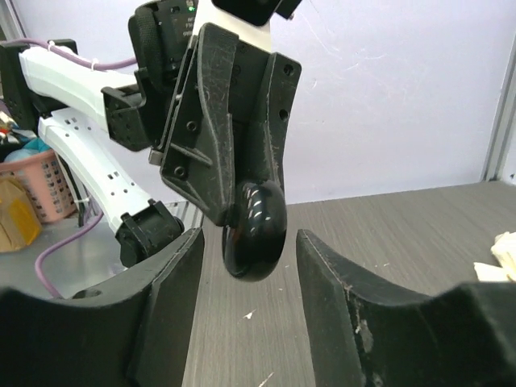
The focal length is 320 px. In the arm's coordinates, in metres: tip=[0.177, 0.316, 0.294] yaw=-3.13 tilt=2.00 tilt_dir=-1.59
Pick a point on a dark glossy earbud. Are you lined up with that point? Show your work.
Dark glossy earbud: pixel (253, 241)
Where the gripper would land if lowered straight down: (249, 235)
Offset right in the picture ≈ 0.003 m
Offset up in the picture ≈ -0.017 m
Picture right, in the arm's axes = (cos(yaw), sin(yaw)) = (cos(-3.13), sin(-3.13)) = (-1.000, -0.012)
Picture up, in the arm's axes = (-sin(yaw), cos(yaw)) = (0.012, -1.000)
Move = offset right * picture right + offset up * picture up = 0.003 * (-1.000, -0.012) + (-0.017) * (0.012, -1.000) = (-0.003, 0.017) m
Target = tip + move = (0.177, 0.316) + (-0.003, 0.017) = (0.174, 0.333) m
Distance to move = sqrt((-0.003)^2 + 0.017^2) = 0.017 m
Lined up (within 0.02 m)? 0.017 < 0.02, so yes
